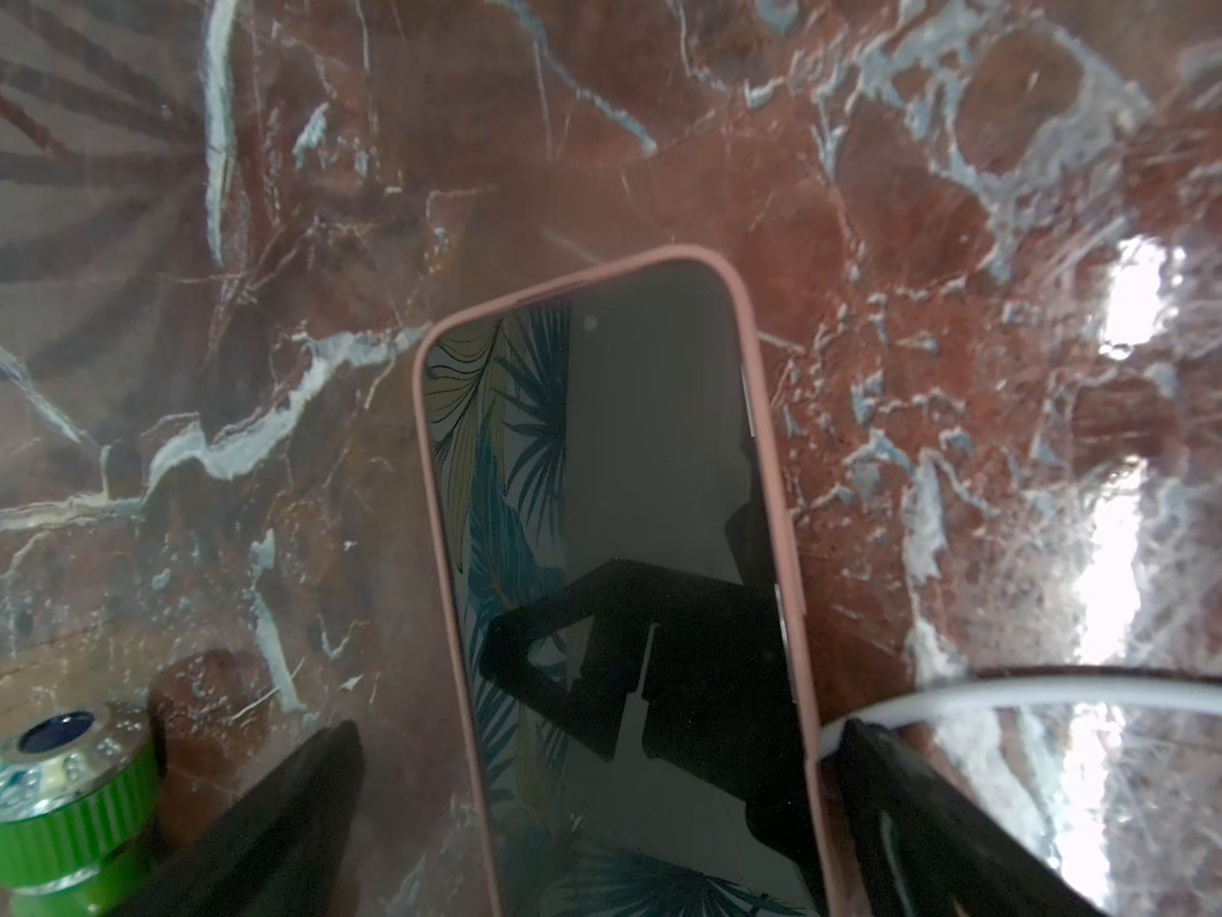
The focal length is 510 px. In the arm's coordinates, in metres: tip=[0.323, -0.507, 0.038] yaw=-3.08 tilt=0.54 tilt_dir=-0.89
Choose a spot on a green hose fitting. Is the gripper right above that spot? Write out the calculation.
Green hose fitting: at (56, 800)
Going straight down, the gripper lands at: (625, 698)
Gap right in the picture ~ -0.150 m
Gap up in the picture ~ -0.037 m
Picture right, in the arm's axes = (cos(yaw), sin(yaw)) = (cos(-3.08), sin(-3.08)) = (-0.998, -0.062)
Picture up, in the arm's axes = (-sin(yaw), cos(yaw)) = (0.062, -0.998)
Move = gap right * picture right + gap up * picture up = -0.150 * (-0.998, -0.062) + (-0.037) * (0.062, -0.998) = (0.147, 0.046) m
Target = tip + move = (0.323, -0.507) + (0.147, 0.046) = (0.470, -0.461) m
Length of the move = sqrt(0.147**2 + 0.046**2) = 0.154 m
Lined up (within 0.02 m)? 0.154 >= 0.02, so no
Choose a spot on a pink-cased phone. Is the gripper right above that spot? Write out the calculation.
Pink-cased phone: at (677, 253)
Going straight down, the gripper lands at: (625, 698)
Gap right in the picture ~ 0.012 m
Gap up in the picture ~ 0.088 m
Picture right, in the arm's axes = (cos(yaw), sin(yaw)) = (cos(-3.08), sin(-3.08)) = (-0.998, -0.062)
Picture up, in the arm's axes = (-sin(yaw), cos(yaw)) = (0.062, -0.998)
Move = gap right * picture right + gap up * picture up = 0.012 * (-0.998, -0.062) + 0.088 * (0.062, -0.998) = (-0.007, -0.089) m
Target = tip + move = (0.323, -0.507) + (-0.007, -0.089) = (0.316, -0.596) m
Length of the move = sqrt((-0.007)**2 + (-0.089)**2) = 0.089 m
Lined up (within 0.02 m)? 0.089 >= 0.02, so no
